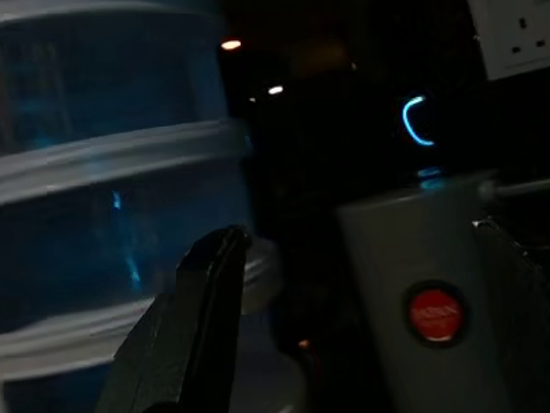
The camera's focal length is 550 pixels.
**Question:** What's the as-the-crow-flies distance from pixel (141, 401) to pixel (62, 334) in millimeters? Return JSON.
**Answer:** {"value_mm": 337}

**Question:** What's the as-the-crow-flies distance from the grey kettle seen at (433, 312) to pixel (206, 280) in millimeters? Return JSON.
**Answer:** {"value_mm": 368}

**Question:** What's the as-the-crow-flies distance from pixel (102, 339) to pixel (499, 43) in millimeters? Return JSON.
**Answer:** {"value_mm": 446}

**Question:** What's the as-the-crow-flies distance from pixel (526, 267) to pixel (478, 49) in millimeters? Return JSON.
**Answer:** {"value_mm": 504}

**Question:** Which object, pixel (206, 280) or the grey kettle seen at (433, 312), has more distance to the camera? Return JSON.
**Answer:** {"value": "grey kettle seen at (433, 312)"}

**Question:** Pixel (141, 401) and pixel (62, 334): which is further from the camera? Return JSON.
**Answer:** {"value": "pixel (62, 334)"}

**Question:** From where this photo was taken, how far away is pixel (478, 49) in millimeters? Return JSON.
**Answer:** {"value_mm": 529}

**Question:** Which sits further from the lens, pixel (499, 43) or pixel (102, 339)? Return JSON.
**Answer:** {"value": "pixel (499, 43)"}

